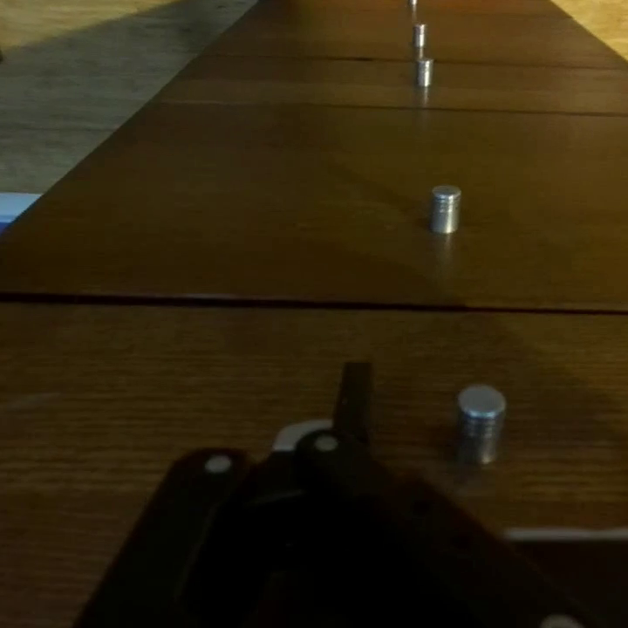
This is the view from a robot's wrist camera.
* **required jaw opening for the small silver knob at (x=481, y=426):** 1.1 cm
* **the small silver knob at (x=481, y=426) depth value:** 15.5 cm
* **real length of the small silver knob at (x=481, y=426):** 2.0 cm
